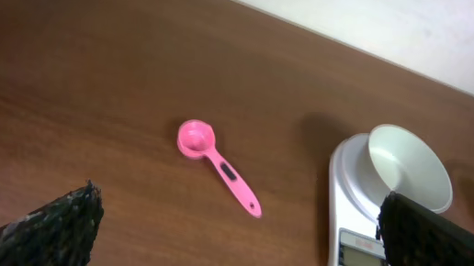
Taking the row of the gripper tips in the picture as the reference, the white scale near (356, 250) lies below it.
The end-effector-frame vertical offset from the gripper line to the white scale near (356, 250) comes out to 23.9 centimetres down.
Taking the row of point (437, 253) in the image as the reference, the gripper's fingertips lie above it.
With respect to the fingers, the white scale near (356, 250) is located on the right.
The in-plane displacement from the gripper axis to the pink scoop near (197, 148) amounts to 6.2 centimetres to the left and 14.9 centimetres down.
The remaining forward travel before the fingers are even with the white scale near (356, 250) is 16.5 centimetres.
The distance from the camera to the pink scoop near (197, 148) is 38.0 centimetres.
